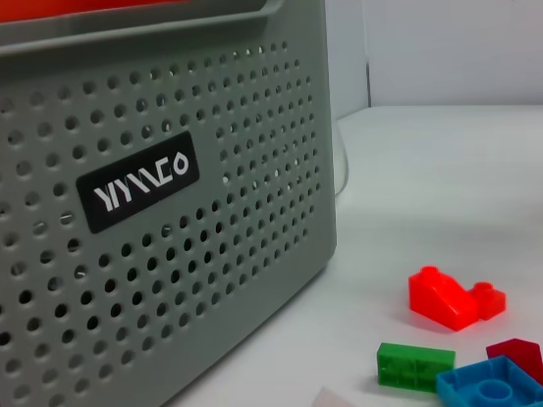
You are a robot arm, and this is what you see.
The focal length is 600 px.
Depth-wise, the surface at <155, 36> or the surface at <380, 0>: which comes first?
(a) the surface at <155, 36>
(b) the surface at <380, 0>

a

So how far away from us is the bin wall at pixel <138, 244> in this picture?
(a) 429 mm
(b) 801 mm
(c) 123 mm
(d) 230 mm

d

How far away does the surface at <69, 105> sit from the point where this was shot?
(a) 201 mm
(b) 141 mm

a

Depth difference? the surface at <537, 37> vs. the surface at <112, 173>.
(a) 148 mm
(b) 280 mm
(c) 530 mm

c

Find the distance between the bin wall at pixel <138, 244> and the surface at <112, 173>.
(a) 16 mm
(b) 57 mm
(c) 31 mm
(d) 9 mm

c

